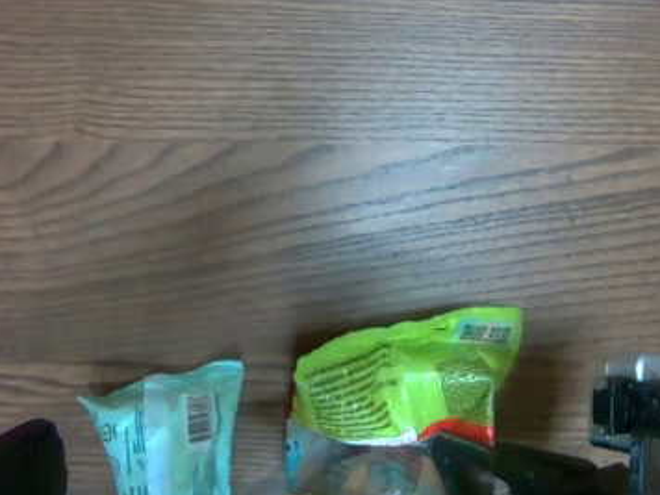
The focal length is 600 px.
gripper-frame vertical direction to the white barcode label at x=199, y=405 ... down
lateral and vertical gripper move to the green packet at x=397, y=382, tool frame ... 12 millimeters right, 126 millimeters down
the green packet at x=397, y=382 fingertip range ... 215 millimeters
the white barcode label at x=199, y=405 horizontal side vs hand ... left
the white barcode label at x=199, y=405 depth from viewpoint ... 317 millimeters
